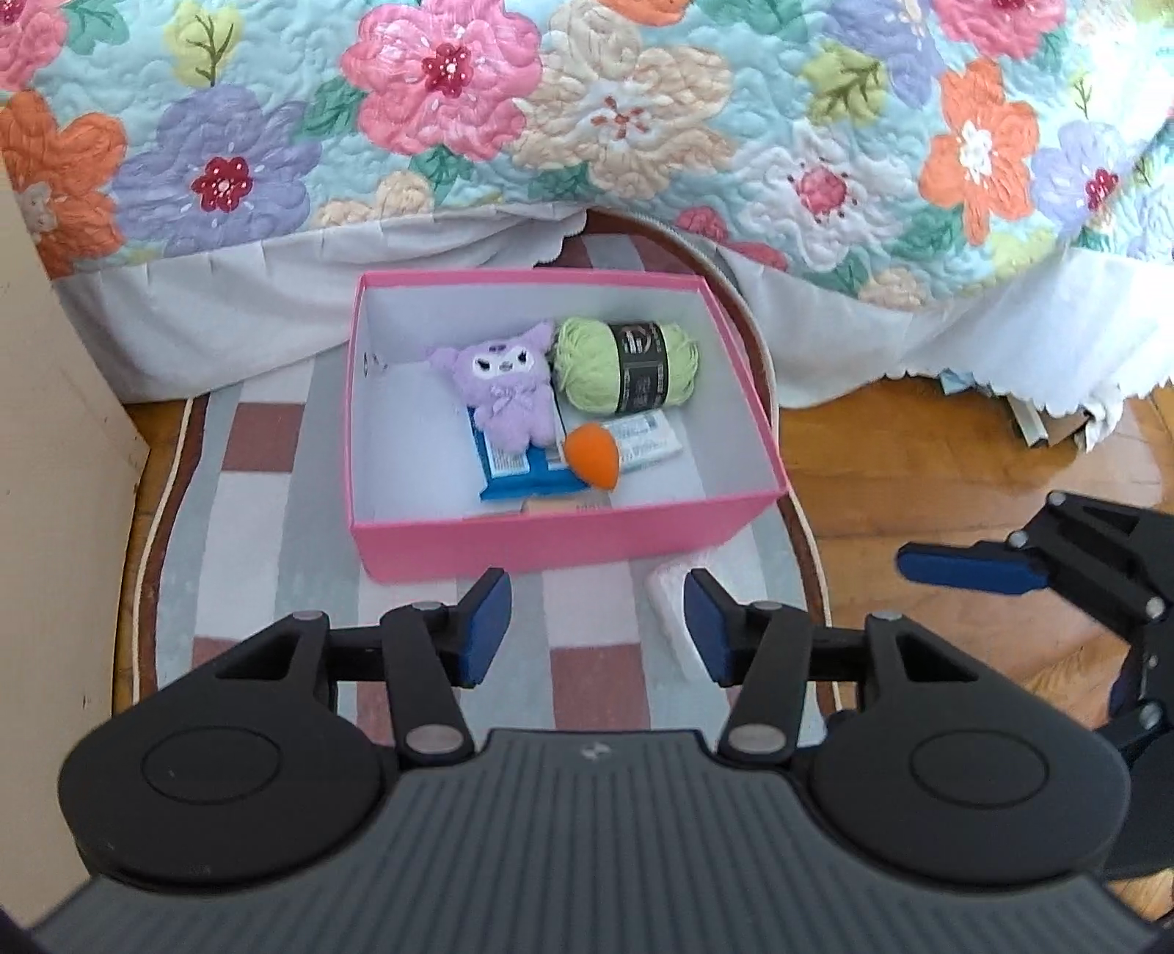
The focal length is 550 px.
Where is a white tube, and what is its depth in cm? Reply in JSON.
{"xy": [650, 441], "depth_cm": 45.7}
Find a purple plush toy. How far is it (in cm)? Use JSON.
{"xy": [507, 393], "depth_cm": 41.1}
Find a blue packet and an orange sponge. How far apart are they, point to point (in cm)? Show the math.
Blue packet: pixel (514, 478), depth ≈ 40.8 cm
Orange sponge: pixel (595, 456), depth ≈ 40.5 cm
Gap in the image plane ≈ 6.3 cm
Depth gap = 40.8 − 40.5 = 0.3 cm
Distance = √(gap in the image plane² + depth gap²) = √(6.3² + 0.3²) = 6.3 cm
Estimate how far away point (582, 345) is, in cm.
43.6
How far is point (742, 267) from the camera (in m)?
0.447
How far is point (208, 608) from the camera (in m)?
0.316
